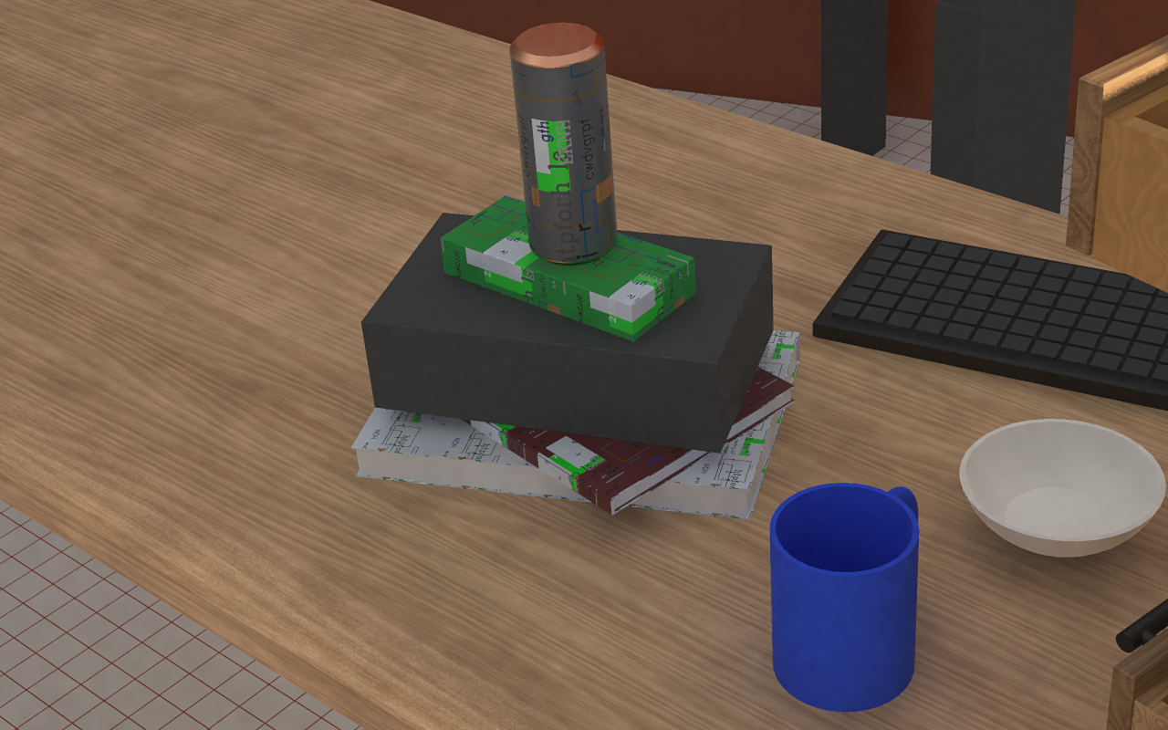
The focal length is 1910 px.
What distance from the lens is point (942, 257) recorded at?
51.46 inches

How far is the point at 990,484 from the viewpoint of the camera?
3.618 ft

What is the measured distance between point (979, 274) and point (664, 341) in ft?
0.979

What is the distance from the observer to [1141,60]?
748 mm

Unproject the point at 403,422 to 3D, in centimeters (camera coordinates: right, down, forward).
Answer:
(-11.1, 3.5, 118.1)

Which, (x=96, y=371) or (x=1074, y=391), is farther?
(x=96, y=371)

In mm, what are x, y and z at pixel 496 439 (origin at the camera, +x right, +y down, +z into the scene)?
(-53, 45, 1155)

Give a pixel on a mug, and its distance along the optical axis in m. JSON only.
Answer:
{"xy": [844, 614], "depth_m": 0.942}

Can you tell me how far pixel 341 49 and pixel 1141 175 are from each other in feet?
3.544

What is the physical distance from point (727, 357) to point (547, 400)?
0.364 feet

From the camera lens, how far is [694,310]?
112.2 centimetres

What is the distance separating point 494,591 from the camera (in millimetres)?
1077

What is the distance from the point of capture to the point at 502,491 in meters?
1.151

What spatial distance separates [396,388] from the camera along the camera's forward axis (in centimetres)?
116.0

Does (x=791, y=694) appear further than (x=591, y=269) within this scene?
No

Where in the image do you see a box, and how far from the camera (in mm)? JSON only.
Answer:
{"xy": [570, 362], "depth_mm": 1107}

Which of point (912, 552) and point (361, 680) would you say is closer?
point (912, 552)

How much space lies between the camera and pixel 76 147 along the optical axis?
1.582m

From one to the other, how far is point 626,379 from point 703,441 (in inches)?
2.29
